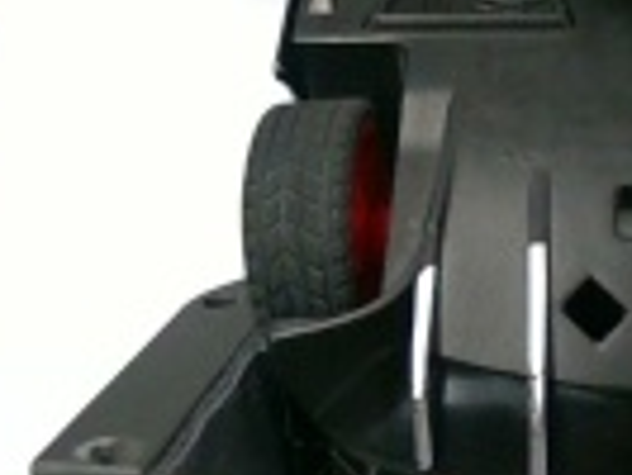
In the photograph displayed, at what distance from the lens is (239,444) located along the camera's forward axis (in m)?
0.072

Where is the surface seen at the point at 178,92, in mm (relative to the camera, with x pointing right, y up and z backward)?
(-16, 17, -131)

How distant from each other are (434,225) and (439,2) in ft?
0.066

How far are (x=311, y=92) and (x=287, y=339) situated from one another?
2.2 cm

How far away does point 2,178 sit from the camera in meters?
0.129

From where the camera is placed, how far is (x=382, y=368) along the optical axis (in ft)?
0.231

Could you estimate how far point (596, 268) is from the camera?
67mm

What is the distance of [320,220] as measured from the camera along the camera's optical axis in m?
0.073

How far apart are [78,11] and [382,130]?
0.069 meters

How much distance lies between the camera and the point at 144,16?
0.138 m

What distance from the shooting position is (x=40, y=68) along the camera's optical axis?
0.447 feet

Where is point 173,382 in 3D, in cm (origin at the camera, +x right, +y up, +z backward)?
(-0.9, -1.0, -7.2)

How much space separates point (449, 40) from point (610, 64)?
0.041 ft

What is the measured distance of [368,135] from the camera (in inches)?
3.11

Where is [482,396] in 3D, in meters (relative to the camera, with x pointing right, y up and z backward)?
(0.011, -0.010, -0.066)

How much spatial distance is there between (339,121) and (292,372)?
0.018m

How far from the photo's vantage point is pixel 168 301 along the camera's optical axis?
11.7cm
